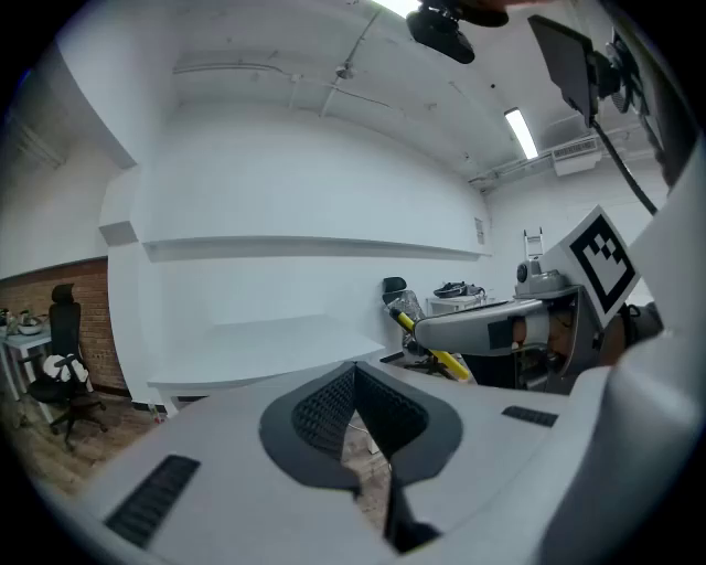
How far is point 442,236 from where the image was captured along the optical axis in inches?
87.20

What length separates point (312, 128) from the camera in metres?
1.410

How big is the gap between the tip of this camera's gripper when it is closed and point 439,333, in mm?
67

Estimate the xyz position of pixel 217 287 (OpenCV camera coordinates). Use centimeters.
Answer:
(-115.8, 5.0, 119.7)

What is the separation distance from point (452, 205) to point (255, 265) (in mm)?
2960

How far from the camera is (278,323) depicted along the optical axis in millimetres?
1258

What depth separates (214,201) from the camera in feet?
3.474

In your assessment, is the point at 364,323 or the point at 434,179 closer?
the point at 364,323

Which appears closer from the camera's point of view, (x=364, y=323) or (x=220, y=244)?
(x=220, y=244)

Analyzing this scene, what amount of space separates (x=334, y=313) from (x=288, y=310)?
0.453 m

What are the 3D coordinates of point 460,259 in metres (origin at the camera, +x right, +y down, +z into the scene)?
(1.892, -0.384, 2.618)

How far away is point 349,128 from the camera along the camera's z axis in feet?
5.253

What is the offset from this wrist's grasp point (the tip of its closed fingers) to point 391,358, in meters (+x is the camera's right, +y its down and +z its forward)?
(0.438, 0.844, 1.711)

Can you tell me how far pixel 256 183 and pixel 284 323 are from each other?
4.029 feet

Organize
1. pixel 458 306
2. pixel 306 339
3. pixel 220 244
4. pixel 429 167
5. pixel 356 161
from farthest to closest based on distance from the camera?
pixel 429 167
pixel 458 306
pixel 356 161
pixel 220 244
pixel 306 339

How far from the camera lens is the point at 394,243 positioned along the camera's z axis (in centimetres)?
182.2

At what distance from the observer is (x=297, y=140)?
4.422 feet

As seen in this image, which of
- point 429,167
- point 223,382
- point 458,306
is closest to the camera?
point 223,382

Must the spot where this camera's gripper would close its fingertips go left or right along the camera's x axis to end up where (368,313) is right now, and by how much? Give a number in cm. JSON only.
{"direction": "right", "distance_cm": 16.9}

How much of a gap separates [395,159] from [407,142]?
492 mm

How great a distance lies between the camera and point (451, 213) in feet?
7.744

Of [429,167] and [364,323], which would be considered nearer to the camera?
[364,323]

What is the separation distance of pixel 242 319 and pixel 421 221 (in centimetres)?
231.5

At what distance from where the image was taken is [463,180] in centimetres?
266.7

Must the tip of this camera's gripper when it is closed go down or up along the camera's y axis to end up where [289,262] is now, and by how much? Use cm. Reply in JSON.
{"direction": "up", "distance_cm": 23.4}

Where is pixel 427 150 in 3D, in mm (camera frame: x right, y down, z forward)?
(1170, -2064, 2085)

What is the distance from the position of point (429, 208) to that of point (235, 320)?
8.734 feet
